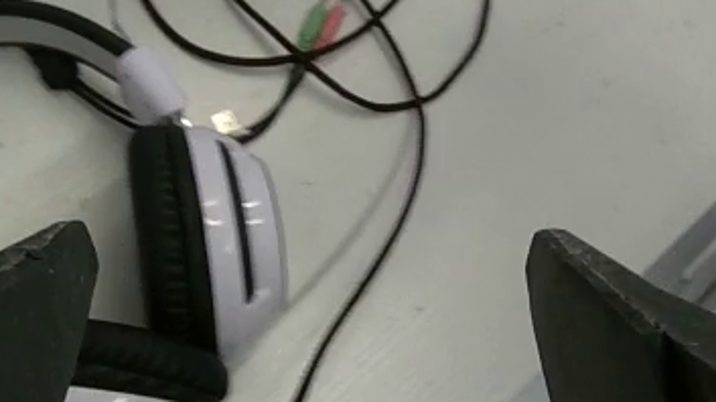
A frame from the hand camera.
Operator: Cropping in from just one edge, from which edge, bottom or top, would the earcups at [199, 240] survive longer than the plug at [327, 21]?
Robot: top
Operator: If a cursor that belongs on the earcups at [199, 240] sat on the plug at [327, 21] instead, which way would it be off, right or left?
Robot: right
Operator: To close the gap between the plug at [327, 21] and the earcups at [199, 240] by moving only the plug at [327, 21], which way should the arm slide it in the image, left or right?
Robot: left
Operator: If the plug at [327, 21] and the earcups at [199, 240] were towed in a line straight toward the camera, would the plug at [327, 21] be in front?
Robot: no
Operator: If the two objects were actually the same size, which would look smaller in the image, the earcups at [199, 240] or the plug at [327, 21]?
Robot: the plug
